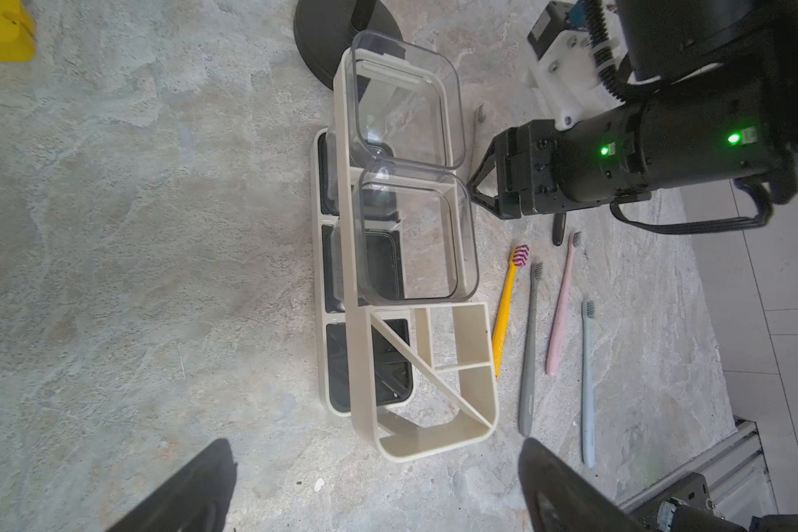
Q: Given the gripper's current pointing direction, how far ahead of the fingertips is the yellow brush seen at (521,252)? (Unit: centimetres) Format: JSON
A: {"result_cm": 25.5}
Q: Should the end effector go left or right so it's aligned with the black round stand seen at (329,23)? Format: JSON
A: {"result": "left"}
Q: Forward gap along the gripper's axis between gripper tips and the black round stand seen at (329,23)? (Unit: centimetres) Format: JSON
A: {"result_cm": 28.4}
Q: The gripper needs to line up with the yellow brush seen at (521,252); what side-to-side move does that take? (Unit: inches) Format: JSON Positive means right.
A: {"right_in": 6.5}
